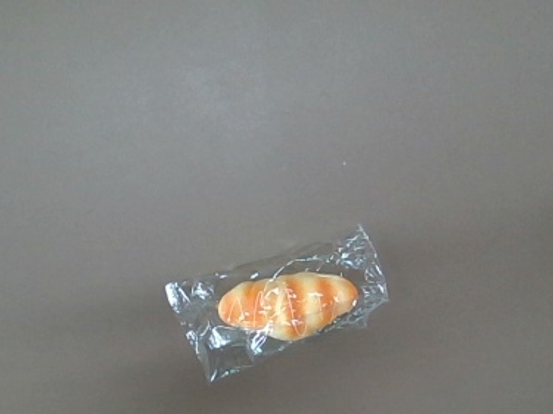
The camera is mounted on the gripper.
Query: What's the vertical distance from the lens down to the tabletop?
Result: 55.7 cm.
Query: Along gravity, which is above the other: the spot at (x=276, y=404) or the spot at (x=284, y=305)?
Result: The spot at (x=284, y=305).
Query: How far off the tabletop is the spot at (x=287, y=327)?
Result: 3.8 cm.
